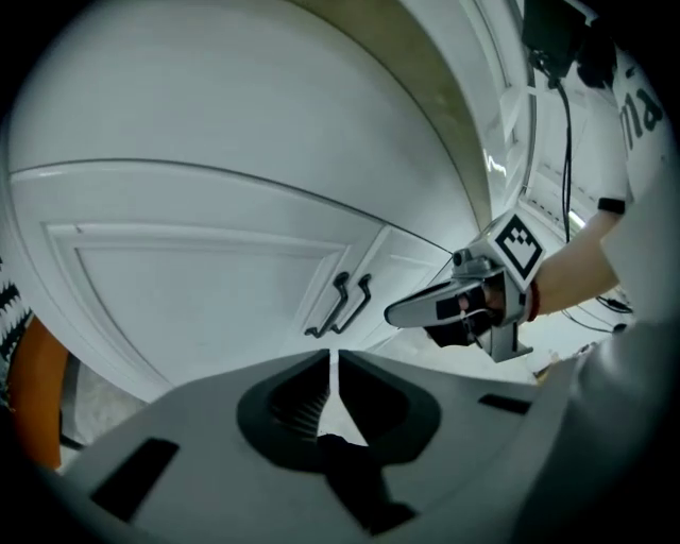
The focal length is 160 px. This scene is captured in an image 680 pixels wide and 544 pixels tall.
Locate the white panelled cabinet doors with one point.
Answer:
(202, 286)

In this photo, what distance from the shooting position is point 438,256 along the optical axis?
0.832 feet

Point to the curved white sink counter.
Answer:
(266, 96)

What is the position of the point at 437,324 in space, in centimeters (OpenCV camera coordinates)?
(10.0, 5.5, 14.6)

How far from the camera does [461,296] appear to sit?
138 mm

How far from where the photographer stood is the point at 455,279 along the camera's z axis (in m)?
0.176

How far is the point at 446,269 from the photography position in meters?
0.330

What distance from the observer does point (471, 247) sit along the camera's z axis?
16.7cm

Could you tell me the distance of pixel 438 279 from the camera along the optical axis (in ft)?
1.125

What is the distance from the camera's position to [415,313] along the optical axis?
15.4 centimetres

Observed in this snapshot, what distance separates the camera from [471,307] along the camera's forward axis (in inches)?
5.39
